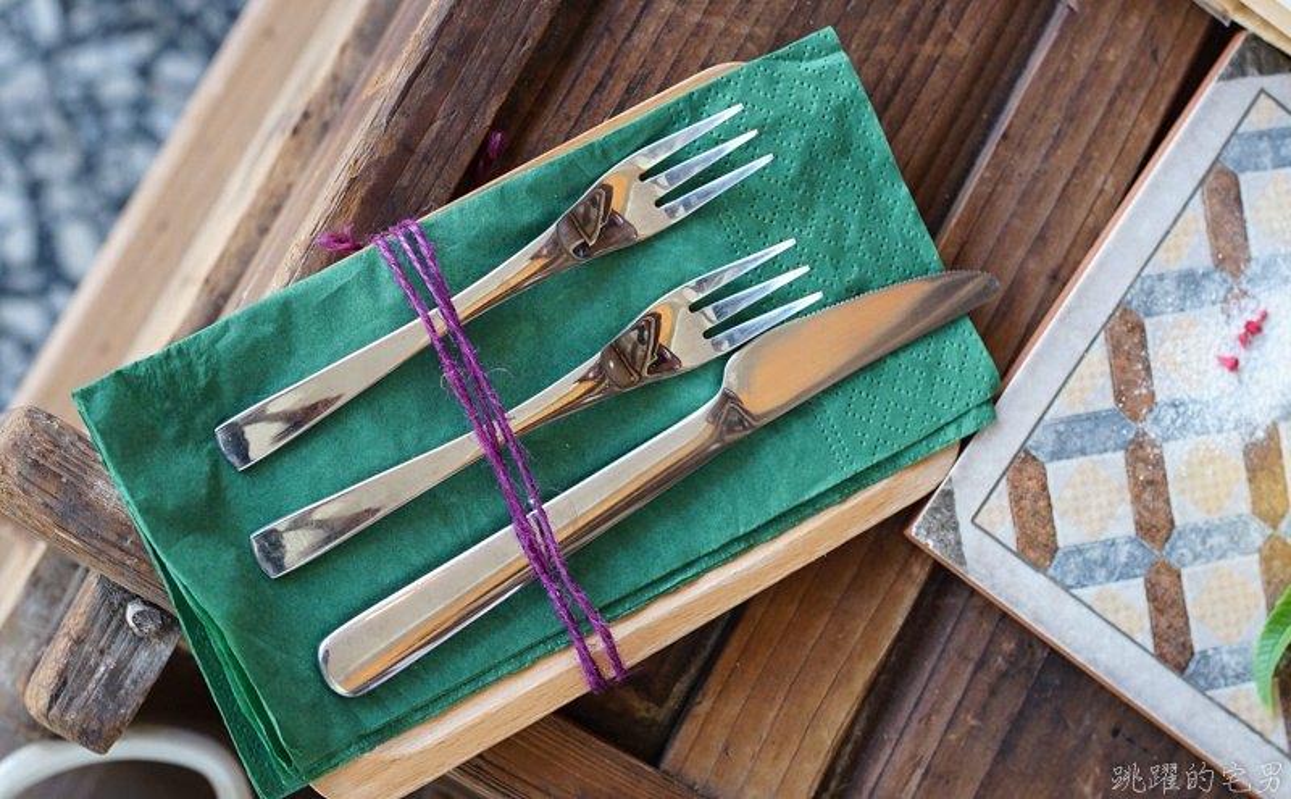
The longest visible dimension of the silver knife at 647,470 is 21.7 centimeters.
Seen from the camera, the purple twine at 491,446 lies at a depth of 32.4 centimeters.
In this image, the depth of the silver fork at 572,394 is roughly 33.2 centimeters.
Taking its longest dimension, the silver fork at 572,394 measures about 17.3 centimeters.
